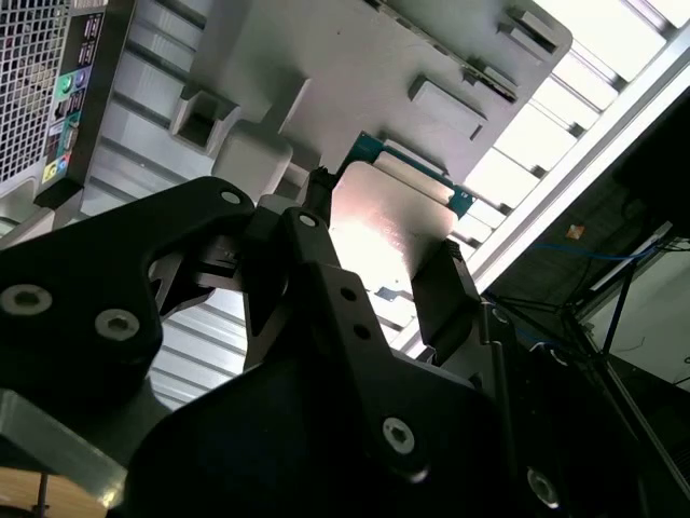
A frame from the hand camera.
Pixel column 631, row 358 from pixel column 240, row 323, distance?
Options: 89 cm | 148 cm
148 cm
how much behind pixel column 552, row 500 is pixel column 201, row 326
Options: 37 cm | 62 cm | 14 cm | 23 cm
37 cm
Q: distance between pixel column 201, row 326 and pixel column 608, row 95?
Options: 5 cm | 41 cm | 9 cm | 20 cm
41 cm
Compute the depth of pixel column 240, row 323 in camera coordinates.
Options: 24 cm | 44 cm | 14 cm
44 cm
